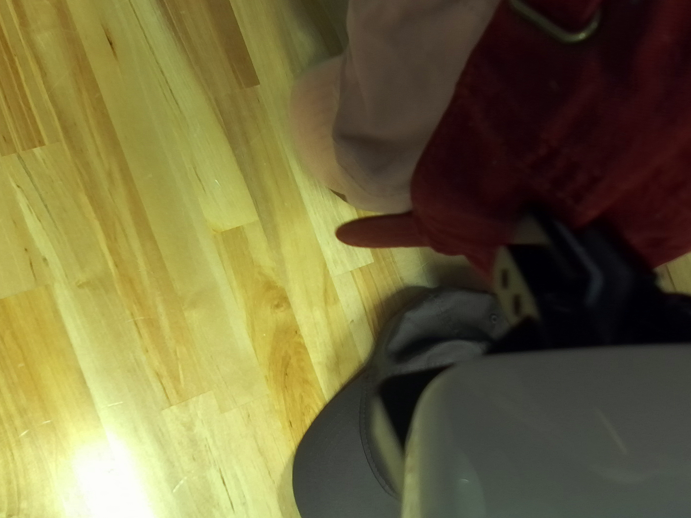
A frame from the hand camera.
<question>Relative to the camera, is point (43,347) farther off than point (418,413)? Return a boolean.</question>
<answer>True</answer>
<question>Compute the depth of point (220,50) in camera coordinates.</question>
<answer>Point (220,50) is at a depth of 0.487 m.</answer>
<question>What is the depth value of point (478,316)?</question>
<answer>In this image, the depth of point (478,316) is roughly 0.459 m.</answer>
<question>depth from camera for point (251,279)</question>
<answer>Point (251,279) appears at a camera distance of 0.460 m.</answer>
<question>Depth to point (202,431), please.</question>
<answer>Along the camera's viewing axis, point (202,431) is 0.425 m out.</answer>
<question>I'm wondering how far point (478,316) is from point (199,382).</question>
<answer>Straight-line distance, point (199,382) to point (478,316): 0.252 m.</answer>
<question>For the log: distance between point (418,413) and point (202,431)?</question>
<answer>From point (418,413) to point (202,431) it is 0.393 m.</answer>
